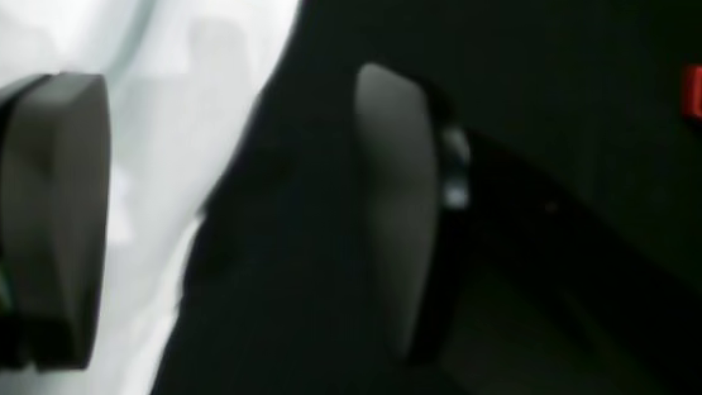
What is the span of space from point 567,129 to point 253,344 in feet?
0.624

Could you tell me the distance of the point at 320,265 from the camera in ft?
0.793

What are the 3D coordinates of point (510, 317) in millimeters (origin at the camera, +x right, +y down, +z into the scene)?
(16, 12, 79)

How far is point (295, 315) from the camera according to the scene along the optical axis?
0.772 feet

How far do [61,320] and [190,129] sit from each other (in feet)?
0.350

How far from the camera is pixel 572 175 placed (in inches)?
13.58

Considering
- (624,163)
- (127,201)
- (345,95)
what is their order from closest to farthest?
(127,201), (345,95), (624,163)

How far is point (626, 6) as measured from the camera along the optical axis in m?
0.373

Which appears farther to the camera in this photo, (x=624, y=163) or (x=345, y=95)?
(x=624, y=163)

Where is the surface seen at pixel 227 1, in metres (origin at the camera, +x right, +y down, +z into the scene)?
(-0.036, -0.056, 0.194)

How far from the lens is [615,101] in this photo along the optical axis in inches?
14.50

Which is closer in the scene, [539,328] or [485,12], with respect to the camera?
[539,328]

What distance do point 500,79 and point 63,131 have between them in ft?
0.798

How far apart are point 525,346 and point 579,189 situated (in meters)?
0.287

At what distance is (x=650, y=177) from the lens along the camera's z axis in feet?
1.296

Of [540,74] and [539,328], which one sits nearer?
[539,328]

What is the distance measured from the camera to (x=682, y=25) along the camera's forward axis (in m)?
0.414

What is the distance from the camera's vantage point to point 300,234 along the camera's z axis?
23.5 cm

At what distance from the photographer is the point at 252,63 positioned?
0.657 feet

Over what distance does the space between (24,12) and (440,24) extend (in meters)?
0.168

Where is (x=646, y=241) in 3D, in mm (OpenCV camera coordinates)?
(149, 20, 396)

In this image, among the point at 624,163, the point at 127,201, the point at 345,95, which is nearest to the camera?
the point at 127,201
